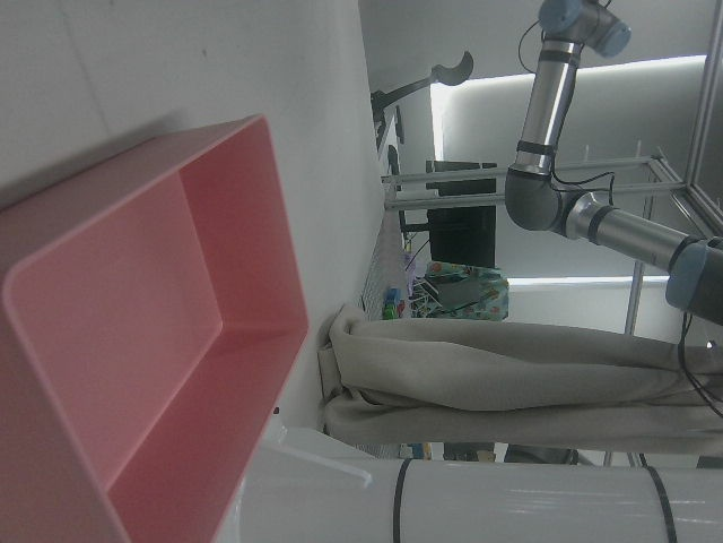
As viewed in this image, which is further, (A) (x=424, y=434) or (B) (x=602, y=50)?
(B) (x=602, y=50)

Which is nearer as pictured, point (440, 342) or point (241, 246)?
point (241, 246)

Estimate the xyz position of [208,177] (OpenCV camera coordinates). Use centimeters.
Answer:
(-15.3, -9.1, 51.3)

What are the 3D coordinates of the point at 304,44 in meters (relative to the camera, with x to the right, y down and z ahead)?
(-0.108, -0.406, 0.945)

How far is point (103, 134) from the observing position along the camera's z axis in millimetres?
414

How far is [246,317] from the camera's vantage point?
23.02 inches

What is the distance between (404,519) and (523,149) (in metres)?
0.838

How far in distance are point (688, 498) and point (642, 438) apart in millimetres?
396

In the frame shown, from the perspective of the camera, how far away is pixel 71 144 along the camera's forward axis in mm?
381

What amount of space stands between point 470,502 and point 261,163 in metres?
0.403

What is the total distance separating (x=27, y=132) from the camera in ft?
1.122

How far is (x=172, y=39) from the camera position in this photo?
20.34 inches

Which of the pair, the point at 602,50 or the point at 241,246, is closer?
the point at 241,246

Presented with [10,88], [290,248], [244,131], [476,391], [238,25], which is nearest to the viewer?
[10,88]

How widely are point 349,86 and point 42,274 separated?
1060 millimetres

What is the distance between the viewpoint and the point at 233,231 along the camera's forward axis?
53.6 centimetres

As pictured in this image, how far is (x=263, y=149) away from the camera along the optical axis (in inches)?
19.39

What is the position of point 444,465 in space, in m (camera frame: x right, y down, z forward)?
(0.092, 0.223, 0.594)

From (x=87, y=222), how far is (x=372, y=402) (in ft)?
2.537

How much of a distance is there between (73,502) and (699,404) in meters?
0.957

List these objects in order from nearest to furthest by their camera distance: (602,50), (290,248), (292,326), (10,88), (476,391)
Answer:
(10,88) < (290,248) < (292,326) < (476,391) < (602,50)

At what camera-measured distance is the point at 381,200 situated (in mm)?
1687

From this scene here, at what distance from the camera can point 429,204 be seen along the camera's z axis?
1.688 m
